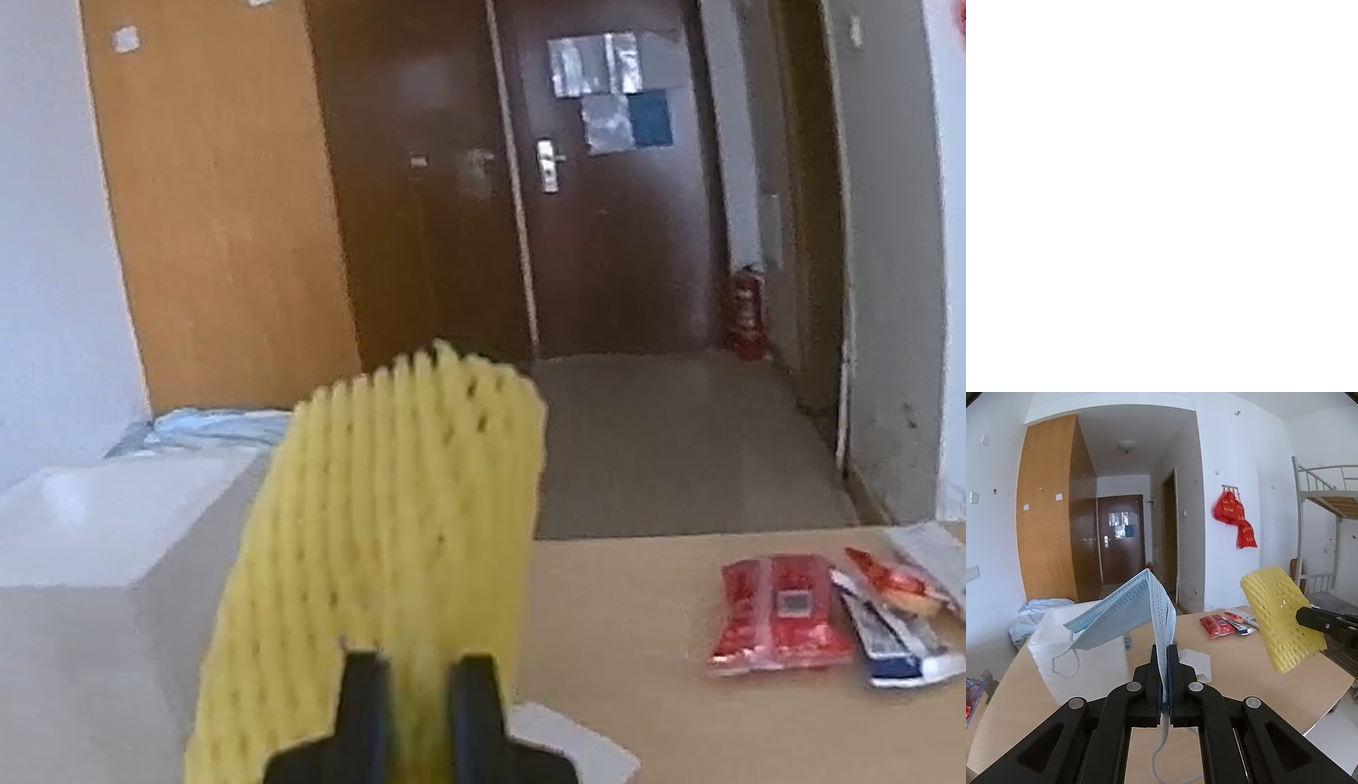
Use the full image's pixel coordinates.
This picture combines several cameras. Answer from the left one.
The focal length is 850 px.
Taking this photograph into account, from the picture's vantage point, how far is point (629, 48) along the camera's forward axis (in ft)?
12.64

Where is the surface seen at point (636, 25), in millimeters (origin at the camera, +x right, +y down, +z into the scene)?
(773, -1810, 3814)

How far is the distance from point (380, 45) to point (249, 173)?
0.63 m

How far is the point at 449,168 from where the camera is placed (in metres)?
2.82

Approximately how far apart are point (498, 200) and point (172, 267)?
201.1 centimetres

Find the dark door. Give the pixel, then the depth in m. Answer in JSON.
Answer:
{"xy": [606, 147], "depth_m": 4.010}

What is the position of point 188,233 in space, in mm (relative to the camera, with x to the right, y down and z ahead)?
(-683, -379, 1864)

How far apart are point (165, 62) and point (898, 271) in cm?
177.0

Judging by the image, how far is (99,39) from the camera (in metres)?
1.75

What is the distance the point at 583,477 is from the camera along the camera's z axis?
9.120 ft

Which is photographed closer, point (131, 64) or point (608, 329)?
point (131, 64)

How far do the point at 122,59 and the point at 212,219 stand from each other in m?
0.47

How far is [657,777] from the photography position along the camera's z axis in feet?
1.30

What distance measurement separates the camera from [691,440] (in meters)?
2.98

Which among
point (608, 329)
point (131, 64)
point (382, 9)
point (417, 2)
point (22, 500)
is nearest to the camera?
point (22, 500)

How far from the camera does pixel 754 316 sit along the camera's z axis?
12.880 feet

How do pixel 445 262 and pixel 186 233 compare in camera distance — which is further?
pixel 445 262

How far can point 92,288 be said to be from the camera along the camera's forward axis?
1.80 meters
